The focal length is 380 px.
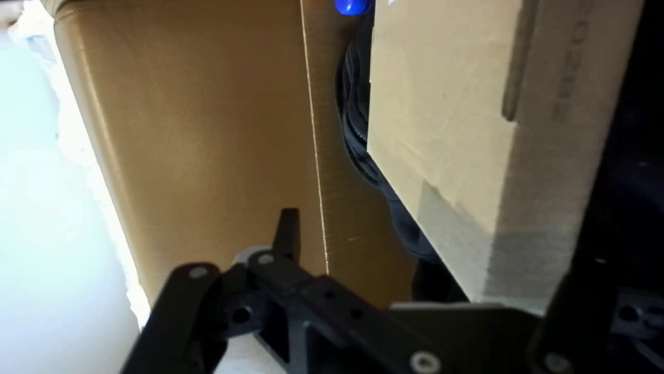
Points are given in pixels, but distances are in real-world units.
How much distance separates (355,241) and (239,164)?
143mm

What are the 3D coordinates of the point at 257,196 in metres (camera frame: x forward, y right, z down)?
(0.394, -0.079, 0.008)

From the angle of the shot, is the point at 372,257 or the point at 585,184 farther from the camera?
the point at 372,257

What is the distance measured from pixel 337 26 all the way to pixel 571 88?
0.981 ft

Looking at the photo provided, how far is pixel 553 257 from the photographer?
10.6 cm

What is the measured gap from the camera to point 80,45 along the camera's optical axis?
34.4 centimetres

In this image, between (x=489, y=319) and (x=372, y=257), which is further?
(x=372, y=257)

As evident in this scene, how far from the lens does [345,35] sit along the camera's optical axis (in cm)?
35.6

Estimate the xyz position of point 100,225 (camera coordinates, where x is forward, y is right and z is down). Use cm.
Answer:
(173.6, -106.6, 17.0)

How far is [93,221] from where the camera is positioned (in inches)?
67.74

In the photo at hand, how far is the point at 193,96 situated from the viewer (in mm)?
363

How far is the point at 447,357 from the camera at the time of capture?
72mm

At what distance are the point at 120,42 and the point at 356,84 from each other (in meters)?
0.218

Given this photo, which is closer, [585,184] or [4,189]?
[585,184]

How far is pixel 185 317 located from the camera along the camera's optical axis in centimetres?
9.1

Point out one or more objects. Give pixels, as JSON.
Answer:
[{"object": "book", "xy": [446, 104]}]

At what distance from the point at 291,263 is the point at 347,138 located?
0.784ft

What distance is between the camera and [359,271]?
16.10 inches
